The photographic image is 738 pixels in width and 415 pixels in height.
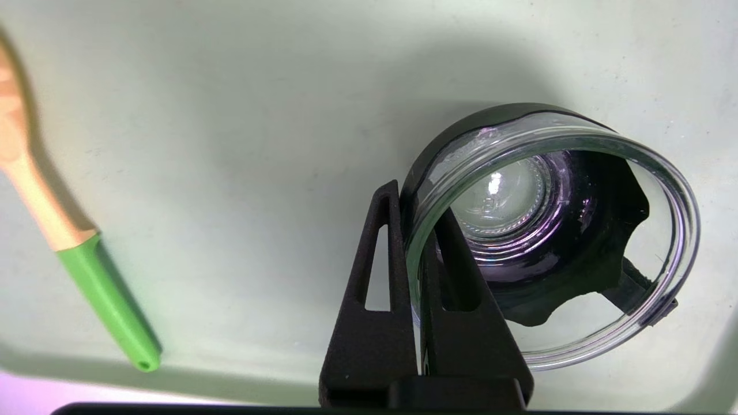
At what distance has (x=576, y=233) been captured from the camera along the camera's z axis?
0.369 ft

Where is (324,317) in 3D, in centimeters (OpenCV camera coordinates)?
(-2.3, 5.2, 17.9)

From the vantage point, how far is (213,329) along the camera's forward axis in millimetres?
190

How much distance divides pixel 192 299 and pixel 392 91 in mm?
138

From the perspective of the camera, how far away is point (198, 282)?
0.180 m

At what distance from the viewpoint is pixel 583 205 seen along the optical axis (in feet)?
0.361

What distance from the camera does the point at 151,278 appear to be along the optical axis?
0.597 feet

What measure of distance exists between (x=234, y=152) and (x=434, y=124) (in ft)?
0.266

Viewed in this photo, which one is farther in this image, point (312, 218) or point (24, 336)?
point (24, 336)

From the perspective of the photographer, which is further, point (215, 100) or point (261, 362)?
point (261, 362)

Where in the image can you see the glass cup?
(550, 227)

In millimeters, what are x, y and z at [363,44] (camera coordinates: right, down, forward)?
(-3, -59, 132)

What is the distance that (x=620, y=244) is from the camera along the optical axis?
108mm

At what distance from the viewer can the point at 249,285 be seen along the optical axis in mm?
177

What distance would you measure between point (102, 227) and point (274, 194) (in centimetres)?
8.8

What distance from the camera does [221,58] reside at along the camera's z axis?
139mm

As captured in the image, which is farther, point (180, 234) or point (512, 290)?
point (180, 234)

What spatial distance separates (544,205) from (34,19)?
0.196 m
